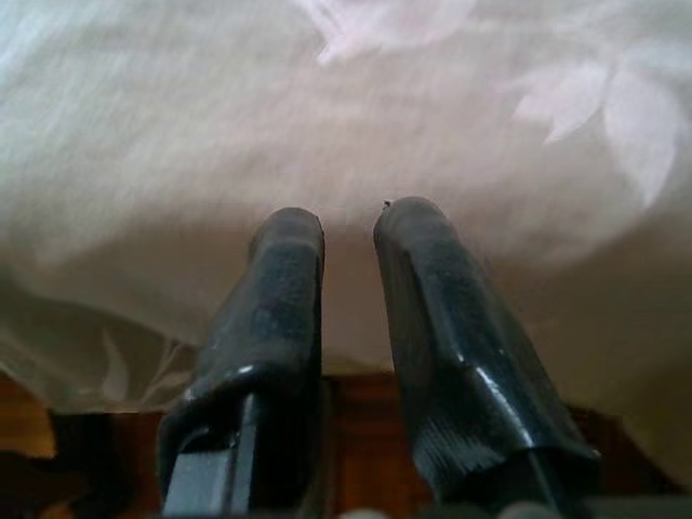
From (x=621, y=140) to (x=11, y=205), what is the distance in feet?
0.603

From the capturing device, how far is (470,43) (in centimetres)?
13.1

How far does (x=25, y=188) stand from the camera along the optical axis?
0.129 metres

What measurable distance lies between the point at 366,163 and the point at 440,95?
0.101 ft

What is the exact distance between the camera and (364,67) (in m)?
0.131

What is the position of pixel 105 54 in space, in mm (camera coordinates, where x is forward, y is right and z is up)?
(125, -69, 57)

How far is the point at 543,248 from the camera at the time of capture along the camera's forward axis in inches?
5.22

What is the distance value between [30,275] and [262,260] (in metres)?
0.121

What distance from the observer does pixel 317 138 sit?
12.9cm

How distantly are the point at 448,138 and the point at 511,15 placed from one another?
0.042 m

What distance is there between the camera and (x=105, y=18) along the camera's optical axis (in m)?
0.126

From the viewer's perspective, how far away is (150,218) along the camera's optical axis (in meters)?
0.130

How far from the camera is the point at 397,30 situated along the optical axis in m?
0.129

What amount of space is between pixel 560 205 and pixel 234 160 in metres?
0.098

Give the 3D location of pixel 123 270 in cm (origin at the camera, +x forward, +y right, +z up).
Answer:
(14.2, -7.2, -0.5)

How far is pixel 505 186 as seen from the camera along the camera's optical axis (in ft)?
0.421

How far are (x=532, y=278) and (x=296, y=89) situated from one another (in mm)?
94

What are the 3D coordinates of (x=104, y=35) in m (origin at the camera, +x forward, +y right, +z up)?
(0.125, -0.069, 0.063)
